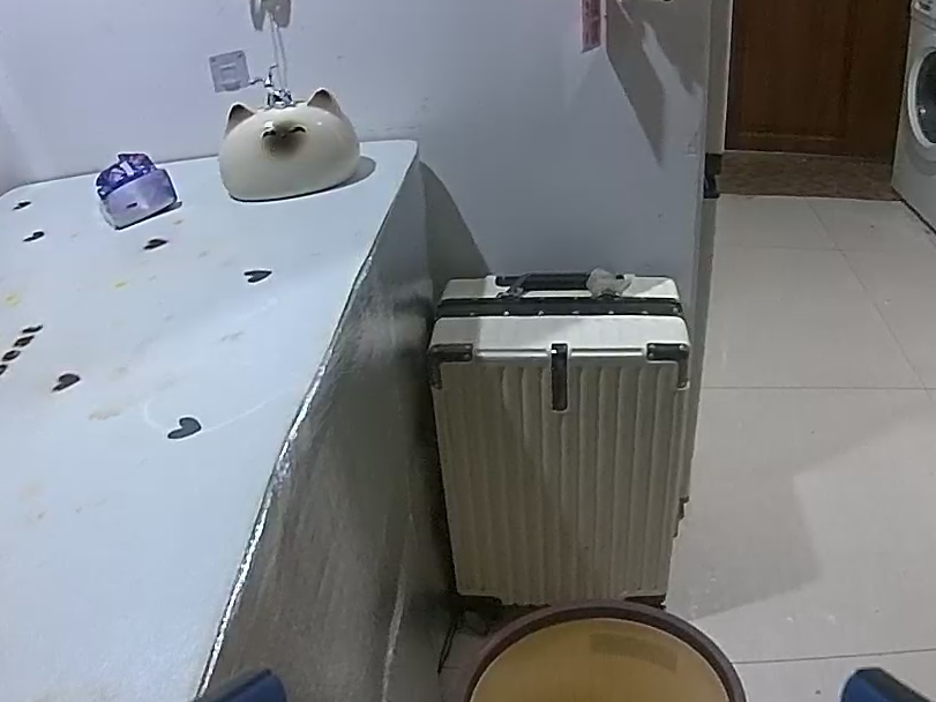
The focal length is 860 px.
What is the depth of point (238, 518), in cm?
53.3
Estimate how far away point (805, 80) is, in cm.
301.8
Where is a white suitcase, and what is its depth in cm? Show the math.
Pixel: (561, 389)
Edges: (438, 443), (686, 433)
Span in the image = √((686 − 438)² + (443 − 433)²) = 248 px
True span ≈ 34.2 cm
Depth = focal length × true span / span in the image = 860 × 34.2 / 248 = 118.6 cm
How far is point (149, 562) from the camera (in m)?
0.50
